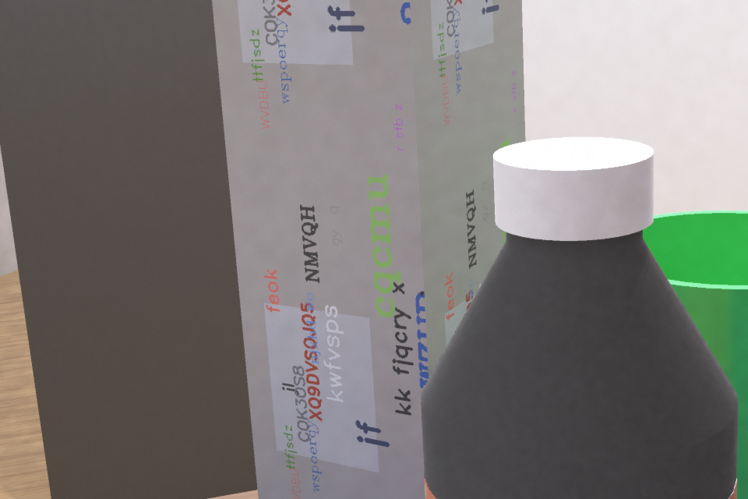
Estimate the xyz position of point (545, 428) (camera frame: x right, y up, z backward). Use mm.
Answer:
(31, -32, -219)

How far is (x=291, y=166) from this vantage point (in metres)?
0.350

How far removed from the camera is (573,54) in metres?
2.908

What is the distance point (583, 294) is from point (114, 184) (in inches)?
68.19

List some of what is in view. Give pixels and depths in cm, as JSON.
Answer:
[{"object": "bottle", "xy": [577, 348], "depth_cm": 22.1}]

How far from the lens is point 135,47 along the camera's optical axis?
1.852 m

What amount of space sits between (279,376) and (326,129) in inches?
3.17

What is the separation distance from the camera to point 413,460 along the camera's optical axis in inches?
14.00

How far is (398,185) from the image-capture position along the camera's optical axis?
33.3cm

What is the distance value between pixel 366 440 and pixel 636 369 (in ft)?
0.506

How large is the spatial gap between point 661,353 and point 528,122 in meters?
2.826

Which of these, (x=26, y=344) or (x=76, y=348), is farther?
(x=26, y=344)

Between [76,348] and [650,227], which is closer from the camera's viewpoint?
[650,227]

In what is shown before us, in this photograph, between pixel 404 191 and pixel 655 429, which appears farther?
pixel 404 191

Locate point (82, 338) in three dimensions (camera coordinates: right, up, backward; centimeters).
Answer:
(-45.9, -14.1, -194.4)

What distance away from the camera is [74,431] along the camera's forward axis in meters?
1.979

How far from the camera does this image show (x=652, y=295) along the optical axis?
0.227 meters

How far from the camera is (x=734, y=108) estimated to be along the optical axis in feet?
9.042
